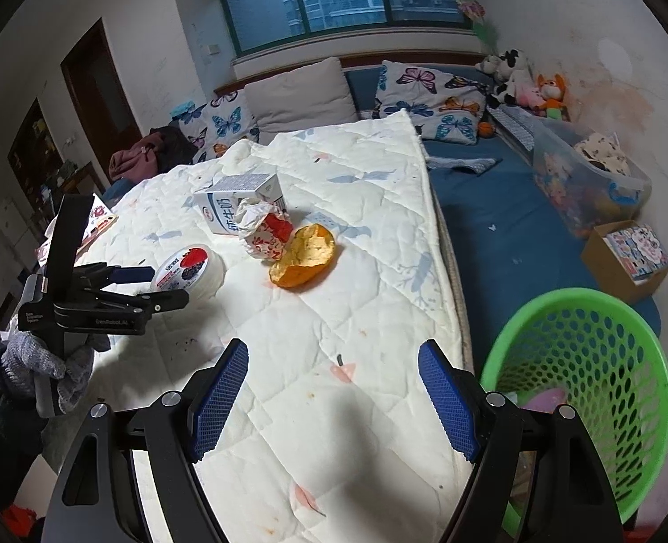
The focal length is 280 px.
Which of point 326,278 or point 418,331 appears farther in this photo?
point 326,278

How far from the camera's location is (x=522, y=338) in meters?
0.226

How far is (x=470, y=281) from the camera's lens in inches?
22.84

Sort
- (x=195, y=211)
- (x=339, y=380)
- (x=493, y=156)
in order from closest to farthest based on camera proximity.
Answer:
(x=339, y=380), (x=195, y=211), (x=493, y=156)

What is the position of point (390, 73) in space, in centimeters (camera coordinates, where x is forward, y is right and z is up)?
(116.2, 30.1, 104.9)

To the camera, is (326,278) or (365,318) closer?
(365,318)

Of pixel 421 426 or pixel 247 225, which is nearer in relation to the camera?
pixel 421 426

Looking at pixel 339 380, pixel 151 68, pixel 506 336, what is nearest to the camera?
pixel 339 380

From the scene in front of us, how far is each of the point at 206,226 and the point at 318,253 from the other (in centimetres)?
20.2

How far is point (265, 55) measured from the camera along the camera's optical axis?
171.8 cm

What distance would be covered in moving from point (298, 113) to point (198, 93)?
2.979ft

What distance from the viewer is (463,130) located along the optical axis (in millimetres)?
1090

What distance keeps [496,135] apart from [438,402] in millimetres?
1521

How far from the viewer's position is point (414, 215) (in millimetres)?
283

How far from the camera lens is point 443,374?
0.293ft

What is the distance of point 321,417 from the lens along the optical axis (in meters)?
0.163

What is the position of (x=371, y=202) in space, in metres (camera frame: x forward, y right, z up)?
(0.315, 0.045, 0.081)

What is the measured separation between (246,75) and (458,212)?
219.4 centimetres

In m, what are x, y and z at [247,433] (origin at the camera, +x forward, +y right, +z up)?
(0.161, -0.060, -0.113)

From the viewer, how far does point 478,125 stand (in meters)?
1.120

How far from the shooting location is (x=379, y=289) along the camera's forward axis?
0.743 ft

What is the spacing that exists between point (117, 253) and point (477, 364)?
0.702m

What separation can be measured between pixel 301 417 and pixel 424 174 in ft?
1.047
